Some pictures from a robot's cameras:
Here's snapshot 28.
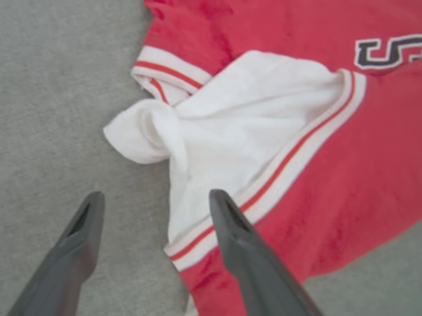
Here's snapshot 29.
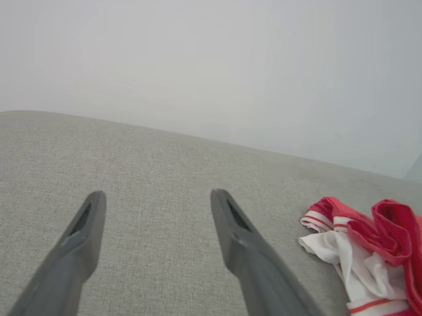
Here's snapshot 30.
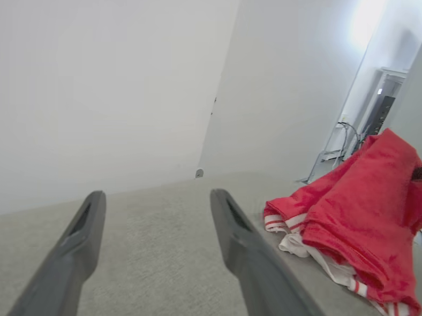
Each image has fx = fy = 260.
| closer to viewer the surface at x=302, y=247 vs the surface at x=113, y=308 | the surface at x=113, y=308 |
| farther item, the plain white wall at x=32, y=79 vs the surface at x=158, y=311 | the plain white wall at x=32, y=79 |
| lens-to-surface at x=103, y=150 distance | 50.1 cm |
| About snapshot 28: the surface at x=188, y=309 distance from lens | 15.8 cm |
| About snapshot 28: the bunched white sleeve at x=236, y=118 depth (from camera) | 17.7 cm |
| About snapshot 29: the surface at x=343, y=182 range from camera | 46.7 cm |
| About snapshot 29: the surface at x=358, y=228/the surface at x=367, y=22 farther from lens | the surface at x=367, y=22 |
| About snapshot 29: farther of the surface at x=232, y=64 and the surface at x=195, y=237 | the surface at x=232, y=64 |
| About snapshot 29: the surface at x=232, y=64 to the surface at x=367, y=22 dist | 29.2 cm |
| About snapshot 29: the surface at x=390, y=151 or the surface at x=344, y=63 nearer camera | the surface at x=344, y=63 |
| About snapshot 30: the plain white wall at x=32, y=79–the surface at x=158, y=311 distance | 37.1 cm |
